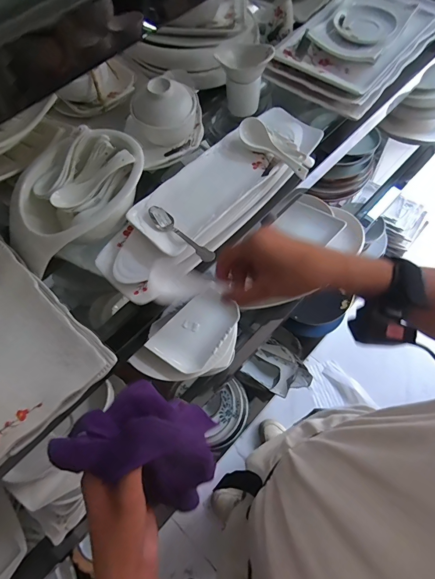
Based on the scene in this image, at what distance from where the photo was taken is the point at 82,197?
0.527m

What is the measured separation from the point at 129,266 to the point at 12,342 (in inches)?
7.55

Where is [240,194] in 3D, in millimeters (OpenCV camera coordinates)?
(38, -155, 559)

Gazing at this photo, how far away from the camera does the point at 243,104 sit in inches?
27.83

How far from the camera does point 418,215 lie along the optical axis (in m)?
1.529

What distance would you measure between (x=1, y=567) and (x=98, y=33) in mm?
1884

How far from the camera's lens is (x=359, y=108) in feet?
2.121

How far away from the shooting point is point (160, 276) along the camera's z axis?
0.356 meters

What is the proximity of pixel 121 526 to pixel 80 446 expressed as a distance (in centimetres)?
7.3

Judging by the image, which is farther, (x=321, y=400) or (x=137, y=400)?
(x=321, y=400)

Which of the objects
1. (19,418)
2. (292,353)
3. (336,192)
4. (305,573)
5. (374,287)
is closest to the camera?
(305,573)

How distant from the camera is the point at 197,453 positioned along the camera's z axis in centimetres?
32.8

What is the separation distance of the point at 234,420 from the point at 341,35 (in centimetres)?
103.4

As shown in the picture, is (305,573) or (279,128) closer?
(305,573)

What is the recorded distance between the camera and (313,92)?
0.675 metres

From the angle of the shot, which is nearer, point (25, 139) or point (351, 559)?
point (351, 559)

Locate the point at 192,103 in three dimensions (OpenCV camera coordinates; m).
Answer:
(-0.044, -0.322, 0.595)

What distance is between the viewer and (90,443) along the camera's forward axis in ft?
0.979

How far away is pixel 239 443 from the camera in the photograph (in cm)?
135.7

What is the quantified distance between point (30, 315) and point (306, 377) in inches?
40.01

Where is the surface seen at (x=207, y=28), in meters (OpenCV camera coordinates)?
(-0.022, -0.550, 0.725)

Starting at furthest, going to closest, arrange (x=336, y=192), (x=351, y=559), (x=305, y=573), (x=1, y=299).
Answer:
1. (x=336, y=192)
2. (x=1, y=299)
3. (x=305, y=573)
4. (x=351, y=559)

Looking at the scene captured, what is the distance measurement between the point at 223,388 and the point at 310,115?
885 millimetres
